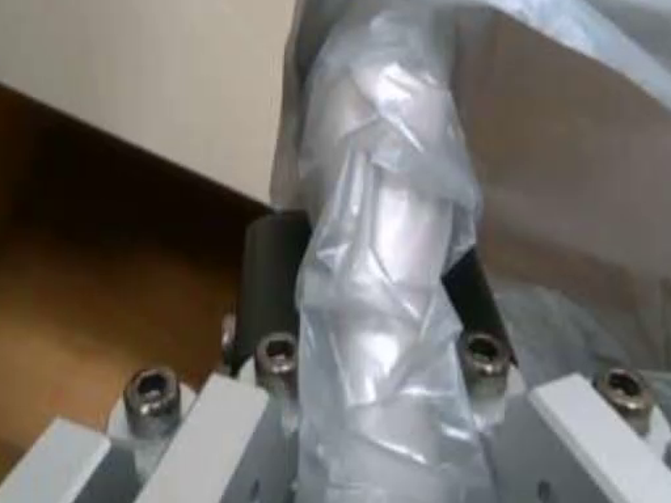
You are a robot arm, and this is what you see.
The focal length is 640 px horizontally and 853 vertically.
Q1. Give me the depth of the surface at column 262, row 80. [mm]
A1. 295

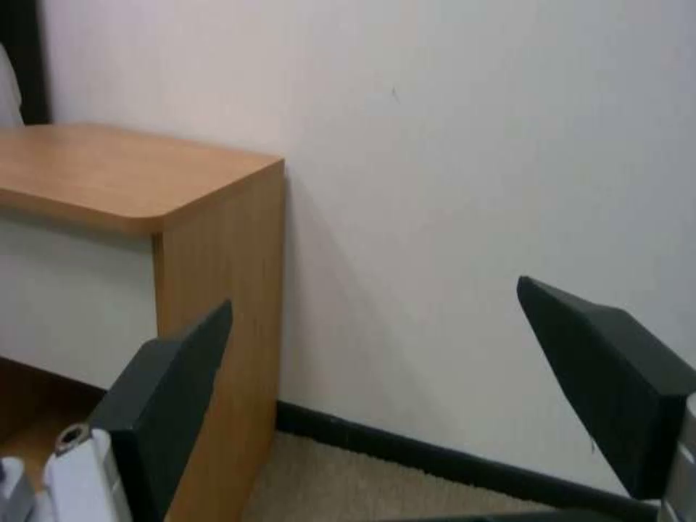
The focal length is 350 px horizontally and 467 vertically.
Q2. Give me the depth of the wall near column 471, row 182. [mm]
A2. 576

